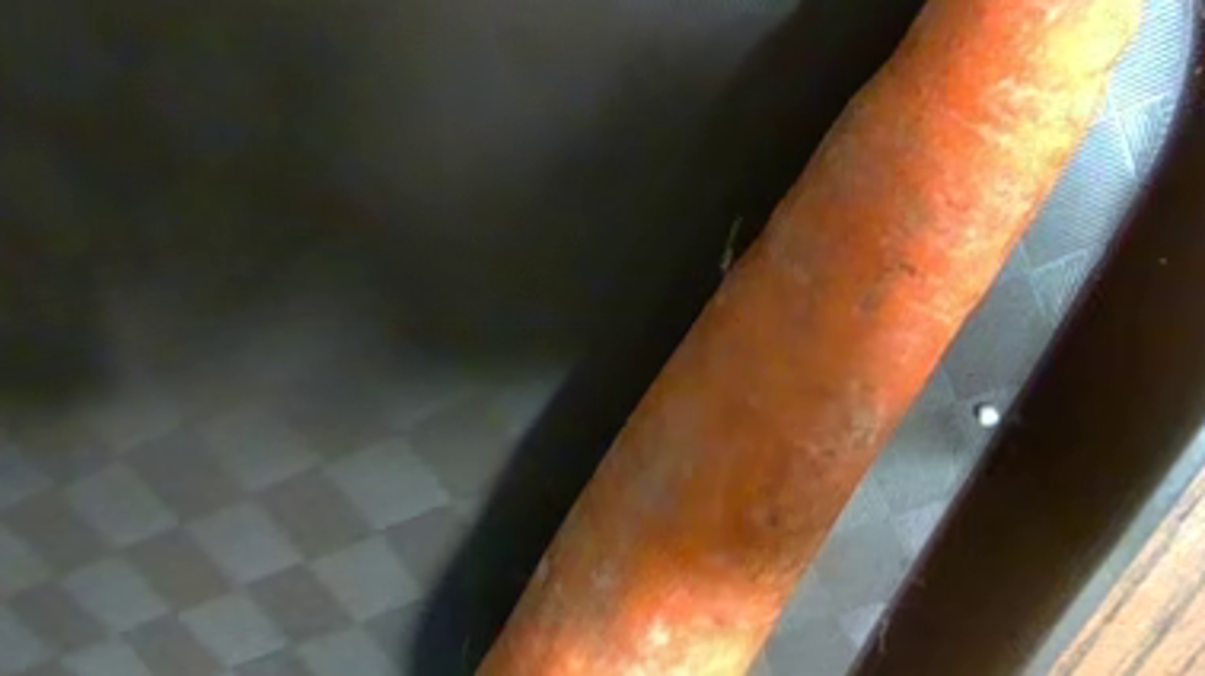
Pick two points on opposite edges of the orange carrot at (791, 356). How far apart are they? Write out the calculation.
Real size ≈ 2.2 cm
Edge pixels: (706, 303), (898, 423)
Size in pixels = √((898 - 706)² + (423 - 303)²) = 226 px
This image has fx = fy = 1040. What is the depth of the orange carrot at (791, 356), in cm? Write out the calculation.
Depth = focal length × real size / size in pixels = 1040 × 2.2 / 226 = 10.1 cm
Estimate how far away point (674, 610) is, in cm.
10.8
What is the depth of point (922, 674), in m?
0.13
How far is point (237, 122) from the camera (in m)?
0.11
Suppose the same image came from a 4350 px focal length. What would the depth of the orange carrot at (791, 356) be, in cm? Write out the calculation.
Depth = focal length × real size / size in pixels = 4350 × 2.2 / 226 = 42.3 cm
